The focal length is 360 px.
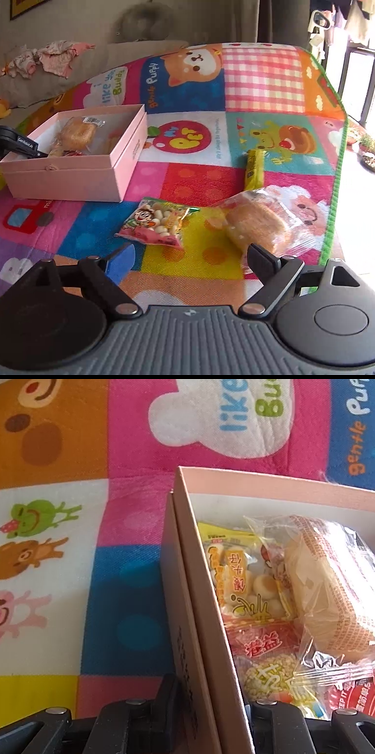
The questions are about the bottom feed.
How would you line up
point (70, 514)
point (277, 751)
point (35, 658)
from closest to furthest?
point (277, 751) < point (35, 658) < point (70, 514)

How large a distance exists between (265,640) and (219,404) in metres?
0.218

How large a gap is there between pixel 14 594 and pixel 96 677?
0.283 ft

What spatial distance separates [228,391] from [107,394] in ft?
0.338

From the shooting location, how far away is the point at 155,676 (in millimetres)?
168

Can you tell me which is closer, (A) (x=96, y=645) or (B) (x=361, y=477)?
(A) (x=96, y=645)

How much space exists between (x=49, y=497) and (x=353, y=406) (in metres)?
0.291

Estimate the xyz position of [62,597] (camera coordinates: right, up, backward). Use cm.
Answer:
(-7.3, -1.7, -20.4)

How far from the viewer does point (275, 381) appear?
293 mm

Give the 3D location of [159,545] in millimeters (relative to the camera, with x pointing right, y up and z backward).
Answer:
(-18, 14, -237)

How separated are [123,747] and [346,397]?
34.7 cm

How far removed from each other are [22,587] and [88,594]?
0.156ft

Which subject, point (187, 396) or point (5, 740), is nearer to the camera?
point (5, 740)

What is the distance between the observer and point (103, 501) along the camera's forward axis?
11.44 inches

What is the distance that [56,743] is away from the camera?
0.243 feet

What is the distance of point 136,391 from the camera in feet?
0.938

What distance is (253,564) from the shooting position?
0.621 ft

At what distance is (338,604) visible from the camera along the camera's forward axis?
0.492ft

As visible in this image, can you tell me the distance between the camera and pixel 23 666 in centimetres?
16.7

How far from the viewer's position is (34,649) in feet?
0.577

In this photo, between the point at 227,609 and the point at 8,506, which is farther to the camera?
the point at 8,506

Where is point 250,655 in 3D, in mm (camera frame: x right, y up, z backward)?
(28, -40, -160)

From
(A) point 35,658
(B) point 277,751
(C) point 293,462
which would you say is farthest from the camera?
(C) point 293,462
